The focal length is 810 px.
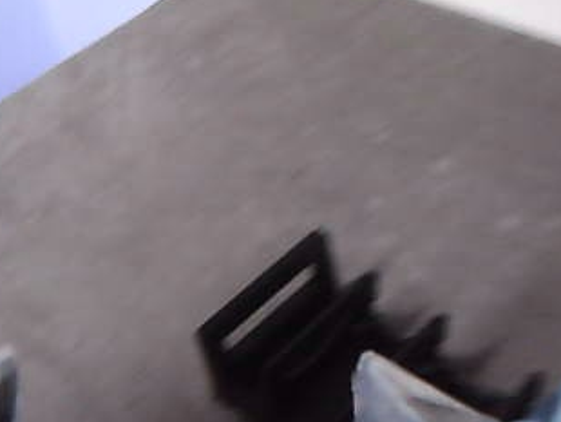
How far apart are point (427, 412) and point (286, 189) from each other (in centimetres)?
59.8

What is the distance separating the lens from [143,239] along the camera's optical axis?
0.687 meters

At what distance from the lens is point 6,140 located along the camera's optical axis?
810 millimetres

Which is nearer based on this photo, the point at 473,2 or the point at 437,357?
the point at 437,357

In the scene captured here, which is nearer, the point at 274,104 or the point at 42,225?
the point at 42,225

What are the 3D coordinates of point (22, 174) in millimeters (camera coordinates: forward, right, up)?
(767, -248, 35)

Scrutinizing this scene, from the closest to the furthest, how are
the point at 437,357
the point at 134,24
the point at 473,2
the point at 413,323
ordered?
the point at 437,357 < the point at 413,323 < the point at 473,2 < the point at 134,24

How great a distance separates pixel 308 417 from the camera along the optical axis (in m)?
0.537

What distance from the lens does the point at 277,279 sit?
1.786ft

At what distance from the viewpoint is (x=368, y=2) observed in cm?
90.0

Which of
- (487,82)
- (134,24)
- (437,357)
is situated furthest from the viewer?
(134,24)

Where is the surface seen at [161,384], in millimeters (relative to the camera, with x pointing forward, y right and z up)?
(586, -86, -127)

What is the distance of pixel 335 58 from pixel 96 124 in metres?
0.249

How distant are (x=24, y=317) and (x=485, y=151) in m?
0.407

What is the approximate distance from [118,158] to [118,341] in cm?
21.5

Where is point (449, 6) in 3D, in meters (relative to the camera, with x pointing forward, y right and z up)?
(0.873, 0.173, 0.211)

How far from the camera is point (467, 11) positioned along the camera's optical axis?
860 millimetres

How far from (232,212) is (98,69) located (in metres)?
0.286

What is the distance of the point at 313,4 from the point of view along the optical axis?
2.992ft

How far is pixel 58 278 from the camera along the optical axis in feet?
2.191

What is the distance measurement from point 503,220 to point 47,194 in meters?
0.398

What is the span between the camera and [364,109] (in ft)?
2.529

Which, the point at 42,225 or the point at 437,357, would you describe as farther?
the point at 42,225
